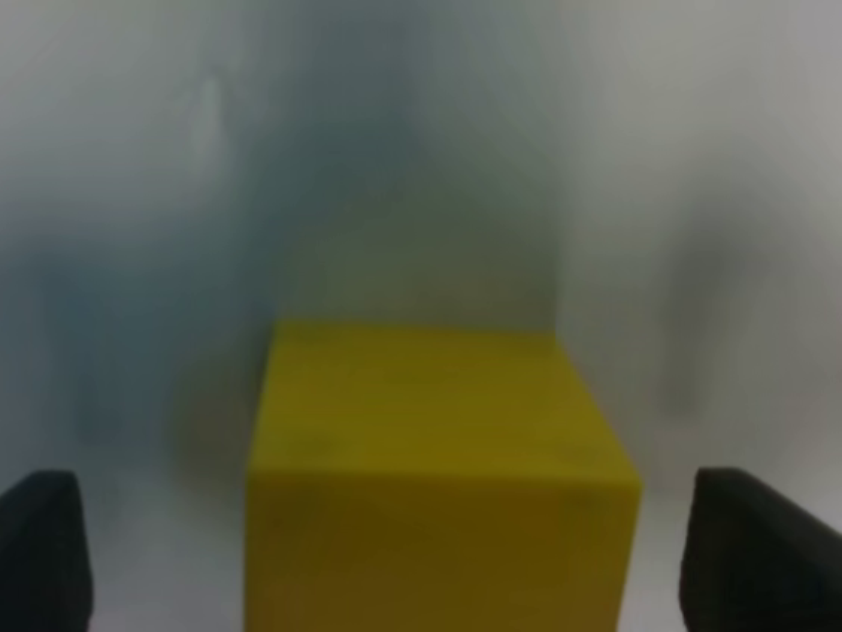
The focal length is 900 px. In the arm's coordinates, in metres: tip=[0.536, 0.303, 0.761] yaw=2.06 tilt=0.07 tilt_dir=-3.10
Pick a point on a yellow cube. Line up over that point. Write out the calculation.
Yellow cube: at (439, 468)
Where the gripper would land: (397, 500)
Offset right in the picture: about 0.004 m
Offset up in the picture: about 0.017 m
Picture right, in the arm's axes = (cos(yaw), sin(yaw)) = (cos(2.06), sin(2.06)) = (-0.470, 0.883)
Picture up, in the arm's axes = (-sin(yaw), cos(yaw)) = (-0.883, -0.470)
Move = offset right * picture right + offset up * picture up = 0.004 * (-0.470, 0.883) + 0.017 * (-0.883, -0.470) = (-0.017, -0.004) m
New position = tip + move = (0.536, 0.303) + (-0.017, -0.004) = (0.519, 0.299) m
Length of the move = sqrt((-0.017)^2 + (-0.004)^2) = 0.017 m
Already lined up (within 0.02 m)? 0.017 < 0.02, so yes
